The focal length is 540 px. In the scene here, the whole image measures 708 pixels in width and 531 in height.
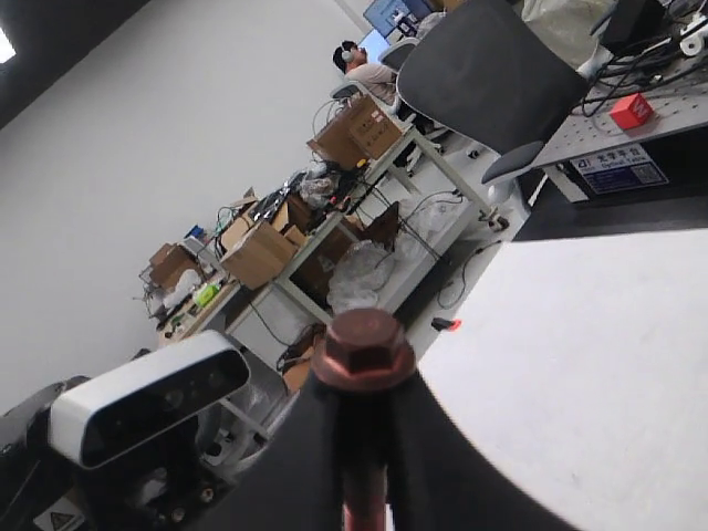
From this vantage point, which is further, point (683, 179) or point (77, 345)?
point (77, 345)

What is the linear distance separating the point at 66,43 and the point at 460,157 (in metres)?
2.526

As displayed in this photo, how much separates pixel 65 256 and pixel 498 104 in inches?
120.67

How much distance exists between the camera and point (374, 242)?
2711 mm

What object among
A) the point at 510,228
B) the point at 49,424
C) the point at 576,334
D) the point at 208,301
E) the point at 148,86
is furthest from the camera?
the point at 148,86

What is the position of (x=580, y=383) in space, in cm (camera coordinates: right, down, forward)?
(20.7, 13.2, 51.2)

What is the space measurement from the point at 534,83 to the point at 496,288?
3.143ft

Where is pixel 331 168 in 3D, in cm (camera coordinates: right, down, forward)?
(-12.8, -33.4, 245.8)

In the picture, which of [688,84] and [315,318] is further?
[315,318]

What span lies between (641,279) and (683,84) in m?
0.269

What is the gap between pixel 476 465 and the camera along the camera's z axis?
0.080 metres

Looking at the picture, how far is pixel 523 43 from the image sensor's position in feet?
4.915

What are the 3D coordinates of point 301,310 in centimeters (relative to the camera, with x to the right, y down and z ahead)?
(-27.8, 32.7, 259.1)

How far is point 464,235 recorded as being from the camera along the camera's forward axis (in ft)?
8.744

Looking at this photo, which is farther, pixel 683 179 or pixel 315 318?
pixel 315 318

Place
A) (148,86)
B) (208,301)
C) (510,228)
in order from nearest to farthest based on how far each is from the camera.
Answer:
(510,228) < (208,301) < (148,86)

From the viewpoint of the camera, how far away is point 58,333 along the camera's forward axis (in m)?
3.525

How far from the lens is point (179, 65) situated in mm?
3507

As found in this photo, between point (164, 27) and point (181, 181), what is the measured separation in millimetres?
975

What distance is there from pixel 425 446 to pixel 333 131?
7.774ft

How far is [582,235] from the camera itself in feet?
2.311

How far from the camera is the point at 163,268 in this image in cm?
354.7

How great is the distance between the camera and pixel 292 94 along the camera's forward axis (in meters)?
3.638
